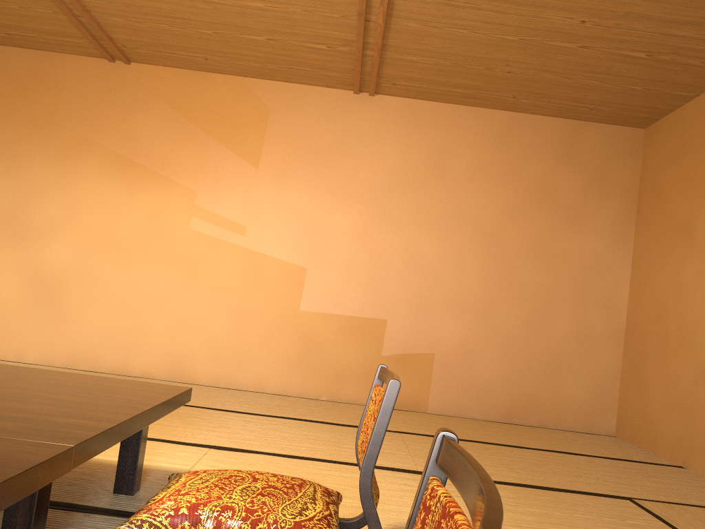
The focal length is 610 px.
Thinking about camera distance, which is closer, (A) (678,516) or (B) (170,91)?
(A) (678,516)

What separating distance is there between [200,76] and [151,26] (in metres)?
0.75

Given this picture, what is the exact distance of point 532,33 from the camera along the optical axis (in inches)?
144

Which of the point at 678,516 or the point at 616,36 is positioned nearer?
the point at 678,516

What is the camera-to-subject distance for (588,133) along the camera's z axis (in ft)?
16.4

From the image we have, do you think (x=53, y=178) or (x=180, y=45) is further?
(x=53, y=178)

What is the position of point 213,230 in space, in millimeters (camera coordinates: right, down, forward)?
(-1110, -370, 4885)

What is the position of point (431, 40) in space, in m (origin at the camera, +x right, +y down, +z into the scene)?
(0.51, -1.51, 3.92)

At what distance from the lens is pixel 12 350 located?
480 centimetres

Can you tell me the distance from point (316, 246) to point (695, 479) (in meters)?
3.01

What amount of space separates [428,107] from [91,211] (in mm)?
2837

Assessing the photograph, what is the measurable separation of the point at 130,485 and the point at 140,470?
0.06 meters

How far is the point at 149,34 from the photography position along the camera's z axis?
4375mm

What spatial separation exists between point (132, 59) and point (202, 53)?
2.33 feet

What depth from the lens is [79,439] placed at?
1.31 metres

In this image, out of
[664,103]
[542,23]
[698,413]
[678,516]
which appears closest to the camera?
[678,516]

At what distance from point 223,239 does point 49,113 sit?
173 cm

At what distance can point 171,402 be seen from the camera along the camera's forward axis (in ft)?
6.47

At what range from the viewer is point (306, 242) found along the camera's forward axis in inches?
193

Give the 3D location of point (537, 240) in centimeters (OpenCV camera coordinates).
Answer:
(149, -30, 493)

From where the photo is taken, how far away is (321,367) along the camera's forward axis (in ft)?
15.9

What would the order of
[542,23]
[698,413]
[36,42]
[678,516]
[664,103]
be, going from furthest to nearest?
[36,42]
[664,103]
[698,413]
[542,23]
[678,516]

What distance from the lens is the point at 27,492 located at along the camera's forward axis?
1.07m
